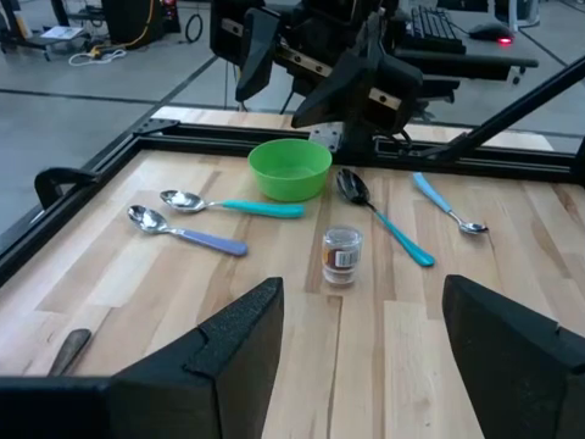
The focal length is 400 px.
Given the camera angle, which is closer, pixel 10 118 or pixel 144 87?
pixel 10 118

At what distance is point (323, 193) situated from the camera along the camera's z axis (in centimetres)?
57.2

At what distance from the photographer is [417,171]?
2.016ft

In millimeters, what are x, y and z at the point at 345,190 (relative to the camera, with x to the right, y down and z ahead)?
(75, -40, 550)

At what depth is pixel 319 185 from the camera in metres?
0.553

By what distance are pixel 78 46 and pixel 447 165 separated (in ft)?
15.896

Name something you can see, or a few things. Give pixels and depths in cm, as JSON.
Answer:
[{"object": "small jar", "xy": [341, 255], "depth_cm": 39.9}]

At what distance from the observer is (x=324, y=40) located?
12.77 inches

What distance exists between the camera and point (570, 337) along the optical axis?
0.066 metres

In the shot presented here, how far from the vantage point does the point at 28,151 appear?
8.693 ft

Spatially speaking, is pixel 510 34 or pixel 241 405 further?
pixel 510 34

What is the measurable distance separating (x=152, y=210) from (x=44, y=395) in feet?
1.760

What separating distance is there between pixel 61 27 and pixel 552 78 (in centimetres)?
525.6

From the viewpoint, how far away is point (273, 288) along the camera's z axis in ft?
0.322

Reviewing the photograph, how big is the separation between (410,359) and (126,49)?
487.0 cm

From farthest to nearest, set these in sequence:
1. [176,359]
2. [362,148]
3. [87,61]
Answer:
[87,61]
[362,148]
[176,359]

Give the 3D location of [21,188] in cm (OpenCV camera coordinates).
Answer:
(-148.1, -17.0, 229.9)

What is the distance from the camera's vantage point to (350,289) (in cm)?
42.5
